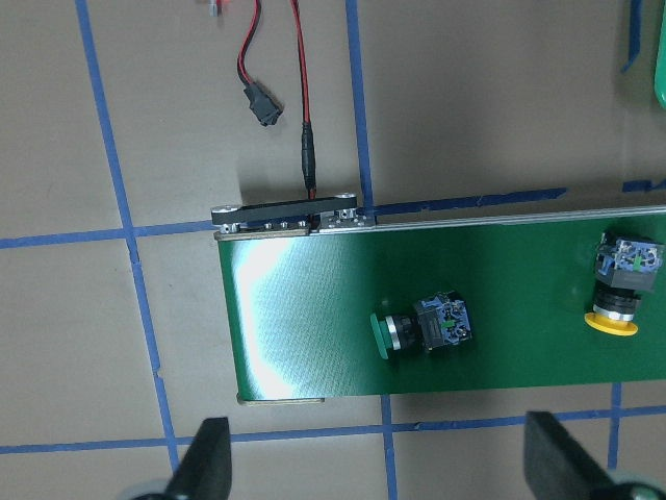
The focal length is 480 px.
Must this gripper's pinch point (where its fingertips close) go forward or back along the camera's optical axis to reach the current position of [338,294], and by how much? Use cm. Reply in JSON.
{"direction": "forward", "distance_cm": 24.8}

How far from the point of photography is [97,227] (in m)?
0.478

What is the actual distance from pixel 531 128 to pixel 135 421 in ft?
1.660

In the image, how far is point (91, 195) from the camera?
47.0 cm

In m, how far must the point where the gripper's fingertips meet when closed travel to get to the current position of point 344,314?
0.252

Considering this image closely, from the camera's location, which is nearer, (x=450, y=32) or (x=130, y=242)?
(x=450, y=32)

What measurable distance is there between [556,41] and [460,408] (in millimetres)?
366

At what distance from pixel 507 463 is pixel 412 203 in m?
0.305

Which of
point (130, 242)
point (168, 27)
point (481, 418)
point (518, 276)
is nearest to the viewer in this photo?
point (518, 276)

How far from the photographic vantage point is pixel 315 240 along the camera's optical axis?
39.8 cm

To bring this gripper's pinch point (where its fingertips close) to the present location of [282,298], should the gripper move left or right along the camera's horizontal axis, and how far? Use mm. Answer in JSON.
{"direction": "left", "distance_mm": 58}

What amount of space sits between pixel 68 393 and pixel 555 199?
543 millimetres

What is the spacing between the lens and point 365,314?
411 millimetres

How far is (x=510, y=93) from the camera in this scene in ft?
1.421

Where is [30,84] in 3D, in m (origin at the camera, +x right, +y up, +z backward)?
(-0.284, 0.155, -0.447)

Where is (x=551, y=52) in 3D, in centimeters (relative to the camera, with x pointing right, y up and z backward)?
(18.9, 17.5, -42.4)

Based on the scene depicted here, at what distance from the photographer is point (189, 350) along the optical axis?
0.507 metres

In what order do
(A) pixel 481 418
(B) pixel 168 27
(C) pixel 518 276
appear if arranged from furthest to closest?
(A) pixel 481 418 > (B) pixel 168 27 > (C) pixel 518 276

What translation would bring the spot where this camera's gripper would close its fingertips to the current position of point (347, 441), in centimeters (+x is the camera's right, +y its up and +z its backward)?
(0.0, -14.8, -36.4)

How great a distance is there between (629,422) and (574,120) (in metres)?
0.320

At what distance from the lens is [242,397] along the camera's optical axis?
436 millimetres

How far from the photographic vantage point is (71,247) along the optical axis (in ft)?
1.589

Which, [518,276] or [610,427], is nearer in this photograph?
[518,276]

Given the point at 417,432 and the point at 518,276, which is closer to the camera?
the point at 518,276

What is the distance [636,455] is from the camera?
0.516 meters

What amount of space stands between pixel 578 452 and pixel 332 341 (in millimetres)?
308

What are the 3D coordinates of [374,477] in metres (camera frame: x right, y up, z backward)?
(0.042, -0.250, -0.534)
